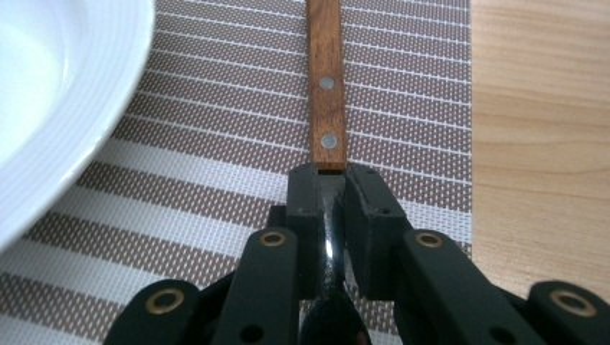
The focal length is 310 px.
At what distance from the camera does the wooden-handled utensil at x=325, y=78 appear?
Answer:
Somewhere near 112 millimetres.
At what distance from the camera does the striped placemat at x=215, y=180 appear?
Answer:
Somewhere near 119 millimetres.
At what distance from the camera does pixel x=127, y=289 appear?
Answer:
Somewhere near 102 millimetres.
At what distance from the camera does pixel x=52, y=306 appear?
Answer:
Somewhere near 99 millimetres.
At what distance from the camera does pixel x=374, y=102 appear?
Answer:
Somewhere near 135 millimetres.
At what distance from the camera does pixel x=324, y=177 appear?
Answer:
Somewhere near 96 millimetres.
